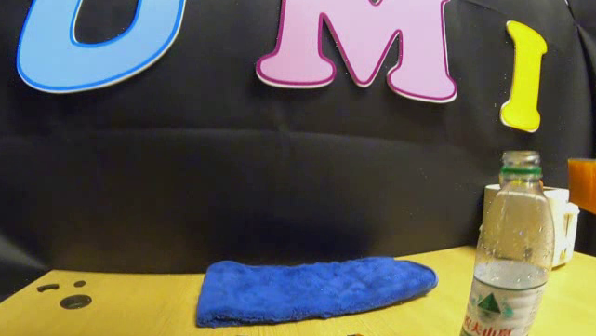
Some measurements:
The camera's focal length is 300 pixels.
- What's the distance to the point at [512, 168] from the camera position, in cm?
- Close to 15.7 centimetres.
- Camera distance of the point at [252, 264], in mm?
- 456 millimetres from the camera.
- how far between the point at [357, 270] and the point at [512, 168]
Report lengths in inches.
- Roughly 13.0 inches.
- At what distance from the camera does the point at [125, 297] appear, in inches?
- 14.1 inches, roughly.
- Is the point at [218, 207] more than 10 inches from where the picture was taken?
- yep
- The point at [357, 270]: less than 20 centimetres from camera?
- nope
